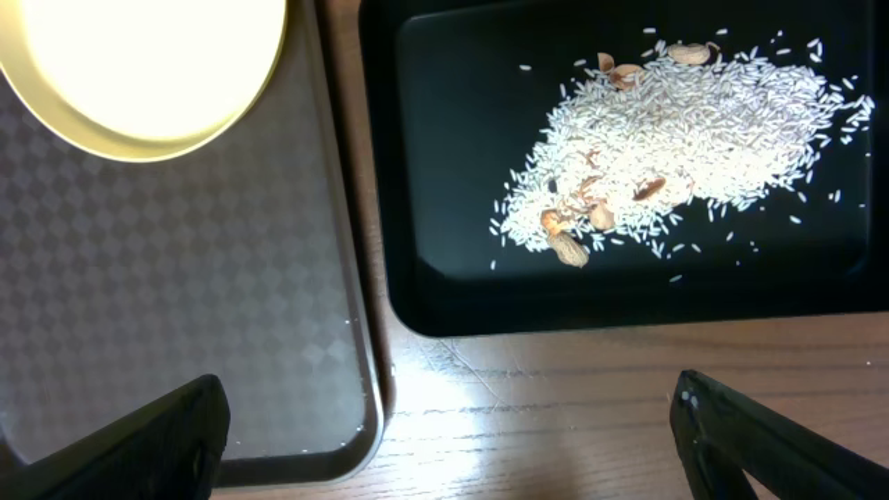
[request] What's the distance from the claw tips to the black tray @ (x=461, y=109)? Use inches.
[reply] Approximately 7.9 inches
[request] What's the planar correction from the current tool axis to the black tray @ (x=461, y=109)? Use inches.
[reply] 0.4 inches to the right, then 1.4 inches up
